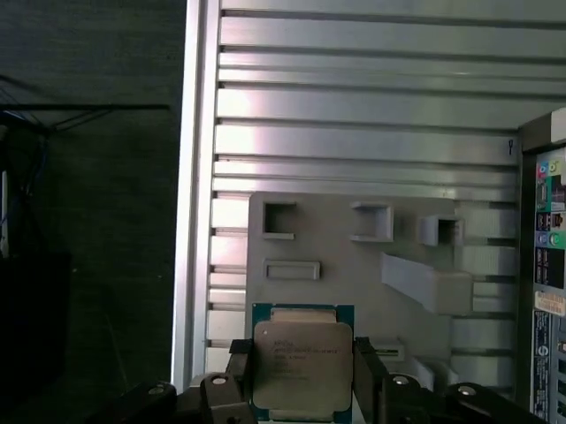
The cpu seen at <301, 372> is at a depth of 0.150 metres.
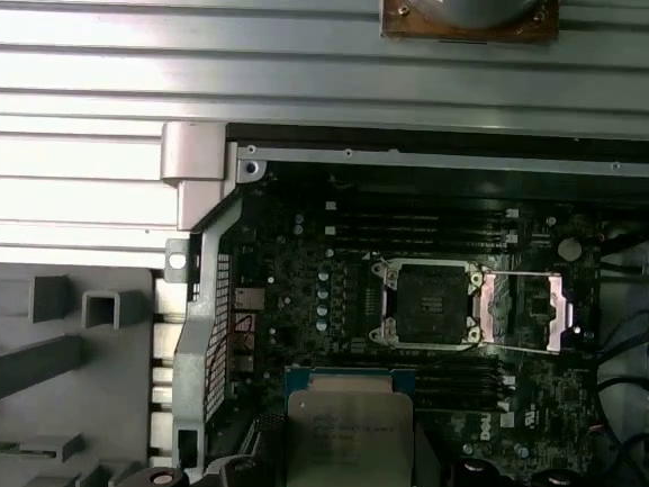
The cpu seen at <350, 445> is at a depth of 0.148 metres.
